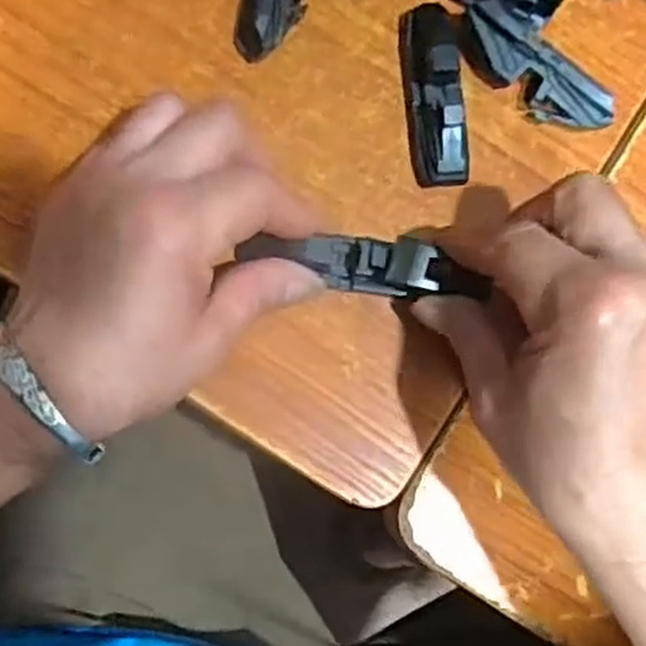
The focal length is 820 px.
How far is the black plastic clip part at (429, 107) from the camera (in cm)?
33.4
